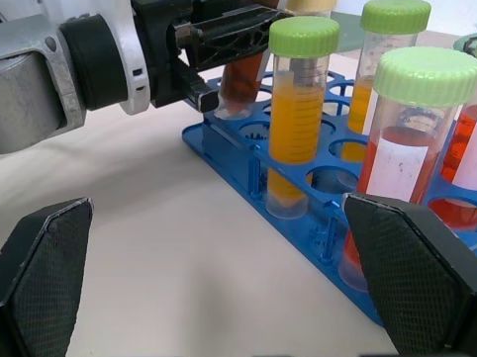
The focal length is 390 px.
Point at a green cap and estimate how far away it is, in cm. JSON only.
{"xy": [301, 37], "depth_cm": 17.9}
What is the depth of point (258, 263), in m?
0.22
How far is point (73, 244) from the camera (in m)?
0.09
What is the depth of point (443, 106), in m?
0.13
